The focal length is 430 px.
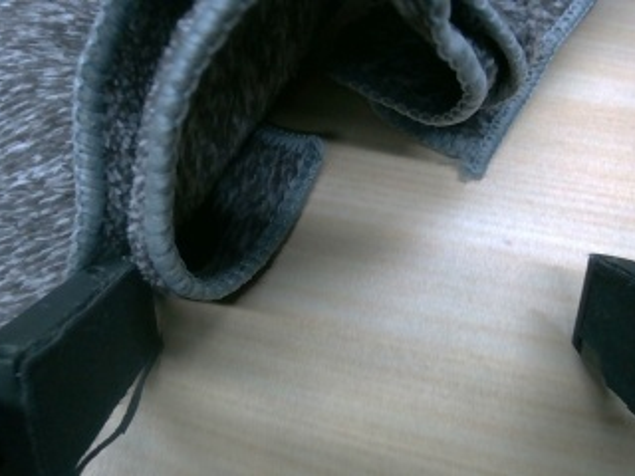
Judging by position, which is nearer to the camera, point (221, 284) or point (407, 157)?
point (221, 284)

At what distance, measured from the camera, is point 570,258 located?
10.7 centimetres

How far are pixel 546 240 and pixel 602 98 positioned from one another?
0.06 m

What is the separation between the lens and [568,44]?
0.457 ft

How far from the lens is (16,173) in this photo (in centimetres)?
10.3

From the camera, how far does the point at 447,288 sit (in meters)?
0.10

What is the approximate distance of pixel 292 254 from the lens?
10.9 centimetres

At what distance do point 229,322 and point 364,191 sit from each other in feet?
0.16

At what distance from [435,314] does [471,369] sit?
14 millimetres

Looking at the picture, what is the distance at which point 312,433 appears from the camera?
3.60 inches

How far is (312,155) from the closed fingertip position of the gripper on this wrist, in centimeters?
3.1

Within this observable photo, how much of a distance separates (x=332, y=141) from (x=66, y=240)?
7.2 centimetres

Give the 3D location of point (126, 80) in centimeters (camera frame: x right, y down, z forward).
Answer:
(-3.1, -2.6, 7.1)

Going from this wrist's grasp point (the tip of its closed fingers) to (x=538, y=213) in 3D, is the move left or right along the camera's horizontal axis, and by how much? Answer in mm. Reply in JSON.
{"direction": "right", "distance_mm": 48}

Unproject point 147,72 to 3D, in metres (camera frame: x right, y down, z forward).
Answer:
(-0.028, -0.028, 0.072)

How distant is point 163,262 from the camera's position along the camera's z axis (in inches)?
2.66

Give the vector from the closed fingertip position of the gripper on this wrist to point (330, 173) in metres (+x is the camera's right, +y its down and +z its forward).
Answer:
(-0.007, -0.024, 0.007)

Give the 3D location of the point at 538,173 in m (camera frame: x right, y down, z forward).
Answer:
(0.061, -0.018, 0.118)

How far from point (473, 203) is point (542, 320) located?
0.03 m

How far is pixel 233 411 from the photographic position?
9.4cm

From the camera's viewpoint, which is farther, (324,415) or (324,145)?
(324,145)

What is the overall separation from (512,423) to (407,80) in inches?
3.21

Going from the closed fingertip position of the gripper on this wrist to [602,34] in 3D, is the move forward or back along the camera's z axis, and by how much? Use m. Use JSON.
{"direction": "forward", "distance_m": 0.029}

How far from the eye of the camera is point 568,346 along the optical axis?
9.8 cm

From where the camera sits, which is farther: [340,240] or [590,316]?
[340,240]
